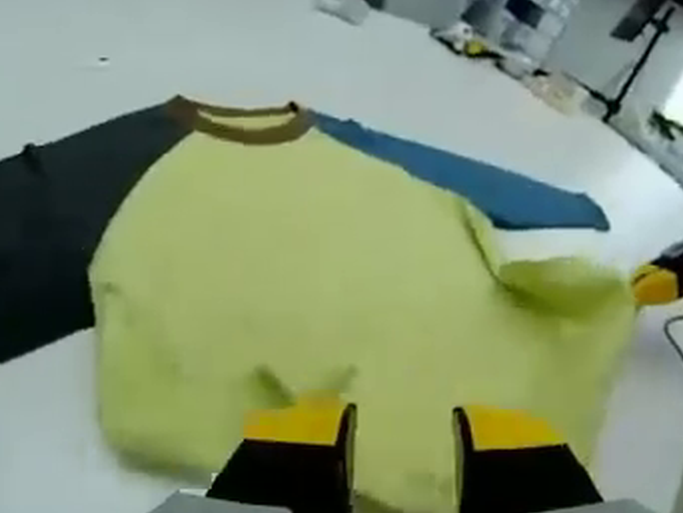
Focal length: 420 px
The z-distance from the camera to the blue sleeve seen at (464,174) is 17 inches.
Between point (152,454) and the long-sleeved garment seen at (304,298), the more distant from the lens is the long-sleeved garment seen at (304,298).
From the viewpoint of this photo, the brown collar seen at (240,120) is 14 inches away.
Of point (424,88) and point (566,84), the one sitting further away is point (566,84).
